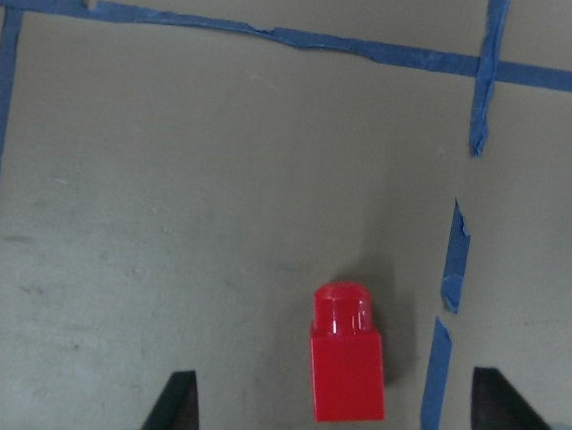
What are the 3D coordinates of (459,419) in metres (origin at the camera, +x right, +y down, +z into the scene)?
(0.087, 0.102, 0.233)

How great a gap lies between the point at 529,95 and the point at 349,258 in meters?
0.117

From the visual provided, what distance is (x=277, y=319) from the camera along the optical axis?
23.6 centimetres

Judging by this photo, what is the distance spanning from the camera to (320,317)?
21.2cm

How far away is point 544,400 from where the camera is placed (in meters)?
0.229

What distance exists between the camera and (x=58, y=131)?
238mm

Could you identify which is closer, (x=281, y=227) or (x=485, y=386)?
(x=485, y=386)

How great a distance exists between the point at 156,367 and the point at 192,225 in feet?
0.246

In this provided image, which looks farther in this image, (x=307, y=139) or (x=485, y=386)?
(x=307, y=139)

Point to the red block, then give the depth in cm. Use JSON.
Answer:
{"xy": [346, 365], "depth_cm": 20.3}

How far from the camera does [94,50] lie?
23.5 cm

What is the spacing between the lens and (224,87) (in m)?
0.232

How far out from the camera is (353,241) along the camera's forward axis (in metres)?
0.232

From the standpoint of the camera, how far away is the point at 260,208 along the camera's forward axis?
0.766ft

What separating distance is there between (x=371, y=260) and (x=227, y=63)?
121 mm

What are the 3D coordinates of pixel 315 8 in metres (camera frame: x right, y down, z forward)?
(0.014, -0.100, 0.227)

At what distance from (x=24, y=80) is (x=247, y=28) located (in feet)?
0.378
